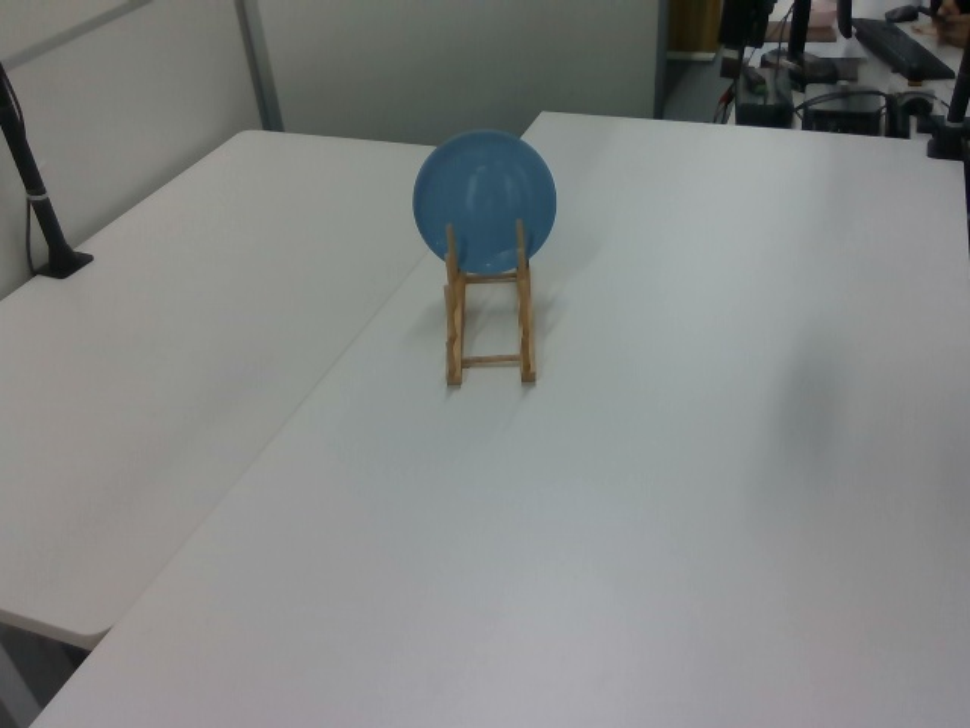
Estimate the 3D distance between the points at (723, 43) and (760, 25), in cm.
11.9
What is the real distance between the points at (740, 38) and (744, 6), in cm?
3.2
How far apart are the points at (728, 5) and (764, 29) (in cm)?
13.1
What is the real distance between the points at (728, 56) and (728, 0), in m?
0.07
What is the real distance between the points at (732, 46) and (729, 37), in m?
0.01
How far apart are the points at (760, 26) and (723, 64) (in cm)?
10.1
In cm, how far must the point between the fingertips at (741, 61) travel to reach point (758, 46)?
4.5
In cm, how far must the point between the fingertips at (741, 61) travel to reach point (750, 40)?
4.5
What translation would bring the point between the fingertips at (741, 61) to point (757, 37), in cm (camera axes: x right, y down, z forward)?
2.3, -3.5, 1.9
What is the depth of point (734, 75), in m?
1.02
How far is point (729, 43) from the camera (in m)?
0.98
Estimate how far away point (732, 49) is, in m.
1.00
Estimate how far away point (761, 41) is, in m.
1.08
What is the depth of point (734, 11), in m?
0.96
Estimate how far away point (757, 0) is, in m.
0.98
